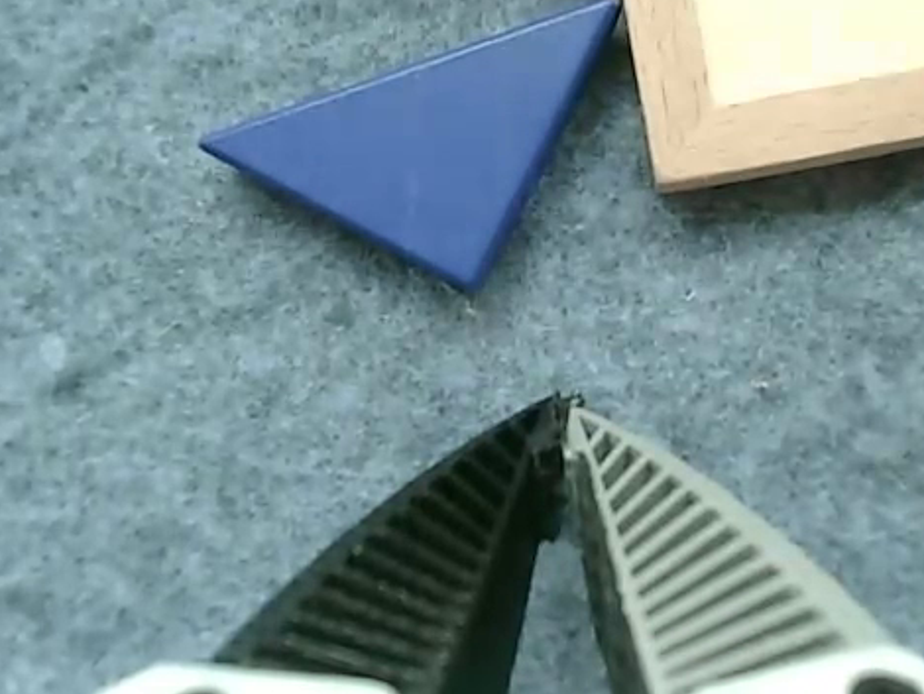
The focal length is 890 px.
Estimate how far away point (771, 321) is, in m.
0.13
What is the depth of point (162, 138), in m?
0.14
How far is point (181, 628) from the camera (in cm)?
13.8
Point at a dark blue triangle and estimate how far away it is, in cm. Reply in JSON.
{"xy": [425, 146], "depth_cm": 12.8}
